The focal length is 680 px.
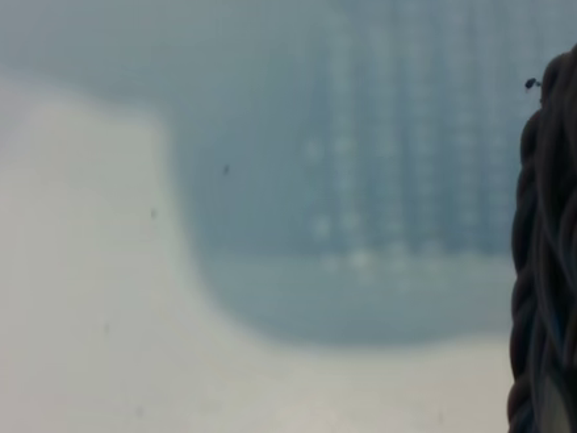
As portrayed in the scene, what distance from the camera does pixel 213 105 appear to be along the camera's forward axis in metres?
0.146

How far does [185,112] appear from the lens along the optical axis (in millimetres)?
145

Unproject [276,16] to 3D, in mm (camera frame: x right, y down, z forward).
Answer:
(-3, -43, 145)

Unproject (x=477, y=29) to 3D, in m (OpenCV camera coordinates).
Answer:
(0.043, -0.042, 0.151)

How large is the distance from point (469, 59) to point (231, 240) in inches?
2.65

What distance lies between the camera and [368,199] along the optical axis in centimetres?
15.3

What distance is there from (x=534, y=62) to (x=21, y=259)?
0.121 metres

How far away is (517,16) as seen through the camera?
0.498 feet

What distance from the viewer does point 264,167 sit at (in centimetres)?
14.9

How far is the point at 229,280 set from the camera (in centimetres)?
15.2

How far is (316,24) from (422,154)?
0.038 m

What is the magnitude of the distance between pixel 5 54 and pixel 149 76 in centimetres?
2.8

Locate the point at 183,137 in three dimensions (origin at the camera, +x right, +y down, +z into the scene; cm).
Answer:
(-2.2, -1.7, 14.6)

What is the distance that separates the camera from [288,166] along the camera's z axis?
0.492ft

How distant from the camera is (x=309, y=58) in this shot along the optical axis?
14.7 centimetres

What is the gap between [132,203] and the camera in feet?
0.481

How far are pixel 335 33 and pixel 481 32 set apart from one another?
3.4cm
